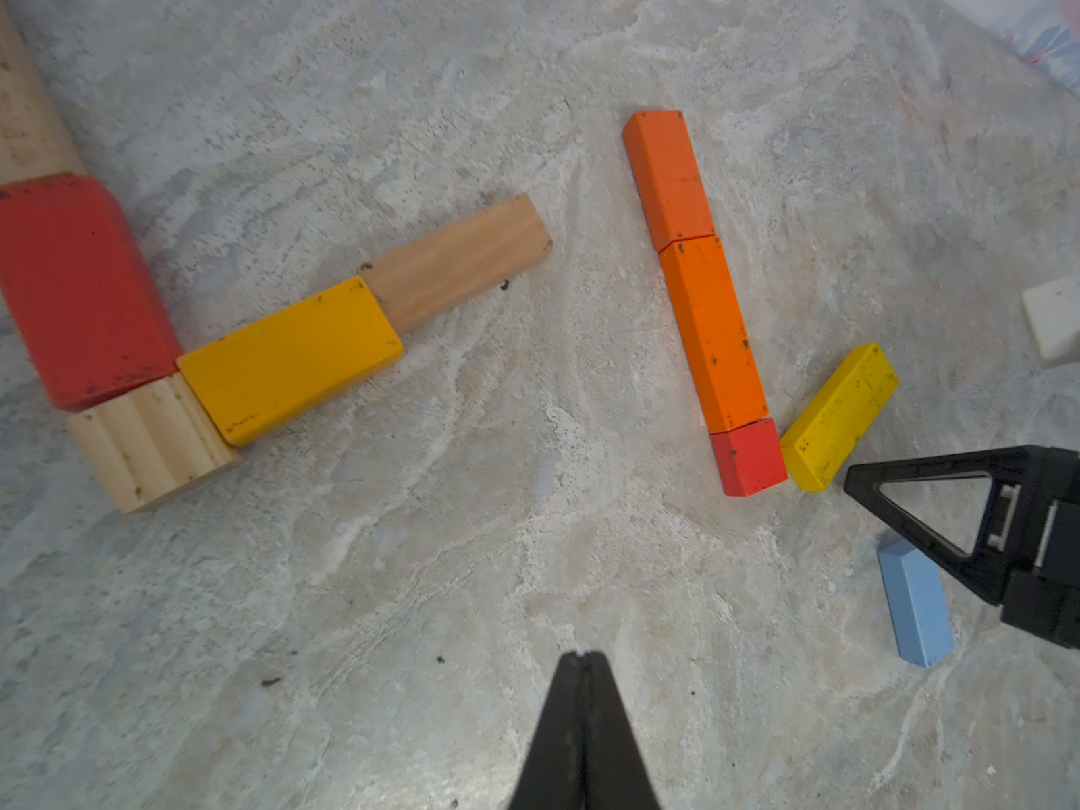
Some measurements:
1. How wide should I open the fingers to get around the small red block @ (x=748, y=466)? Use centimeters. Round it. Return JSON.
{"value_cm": 3}
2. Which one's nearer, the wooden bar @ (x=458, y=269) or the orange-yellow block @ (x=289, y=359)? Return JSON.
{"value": "orange-yellow block"}
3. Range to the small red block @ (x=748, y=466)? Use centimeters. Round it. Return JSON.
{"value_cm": 22}
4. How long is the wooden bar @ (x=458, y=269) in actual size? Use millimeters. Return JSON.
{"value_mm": 73}
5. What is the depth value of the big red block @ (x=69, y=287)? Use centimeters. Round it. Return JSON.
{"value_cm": 13}
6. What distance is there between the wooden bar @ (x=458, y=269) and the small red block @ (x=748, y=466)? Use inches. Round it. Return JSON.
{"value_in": 6}
